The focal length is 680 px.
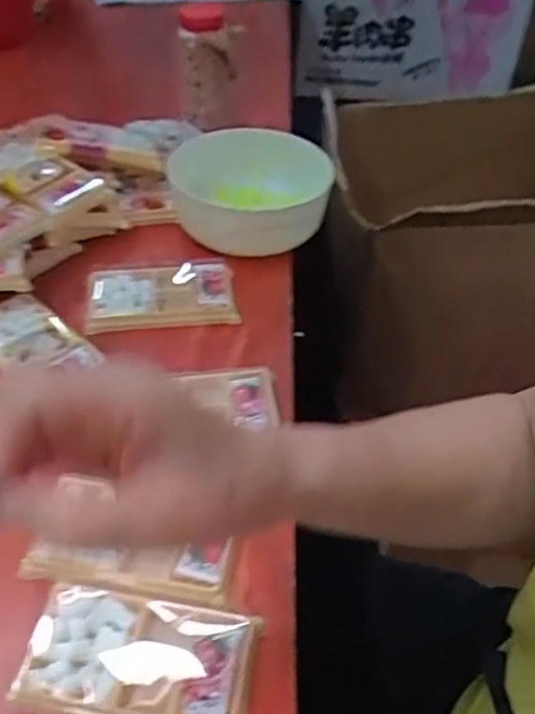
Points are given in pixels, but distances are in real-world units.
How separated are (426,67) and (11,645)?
161.2 centimetres

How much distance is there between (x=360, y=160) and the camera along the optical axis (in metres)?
1.162

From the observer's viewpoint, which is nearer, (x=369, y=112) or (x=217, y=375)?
(x=217, y=375)

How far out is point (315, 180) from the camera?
83.1 centimetres

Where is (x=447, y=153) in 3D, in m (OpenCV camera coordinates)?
(0.322, -0.362, 1.236)

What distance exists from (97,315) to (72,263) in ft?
0.311

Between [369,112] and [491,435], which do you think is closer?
[491,435]

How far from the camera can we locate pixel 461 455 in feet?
1.171

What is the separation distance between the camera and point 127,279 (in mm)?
649

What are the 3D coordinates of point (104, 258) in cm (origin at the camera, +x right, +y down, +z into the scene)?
(-16.4, -9.8, 68.7)

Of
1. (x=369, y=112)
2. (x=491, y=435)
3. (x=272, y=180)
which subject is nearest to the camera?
(x=491, y=435)

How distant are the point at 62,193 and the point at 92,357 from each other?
18.8cm

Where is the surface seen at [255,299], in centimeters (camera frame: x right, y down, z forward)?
(-1.1, -5.4, 65.0)

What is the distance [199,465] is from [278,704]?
221 millimetres

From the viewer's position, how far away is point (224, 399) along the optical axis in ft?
1.806

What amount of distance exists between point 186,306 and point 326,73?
125.2 cm

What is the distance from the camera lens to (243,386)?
0.564m

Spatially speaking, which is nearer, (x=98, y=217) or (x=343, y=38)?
(x=98, y=217)

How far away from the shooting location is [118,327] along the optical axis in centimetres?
61.4

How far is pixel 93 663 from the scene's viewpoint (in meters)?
0.386

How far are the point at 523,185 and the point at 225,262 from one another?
0.871 m

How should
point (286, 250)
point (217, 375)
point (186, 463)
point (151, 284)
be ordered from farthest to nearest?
point (286, 250) > point (151, 284) > point (217, 375) > point (186, 463)

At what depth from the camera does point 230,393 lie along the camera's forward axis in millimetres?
562
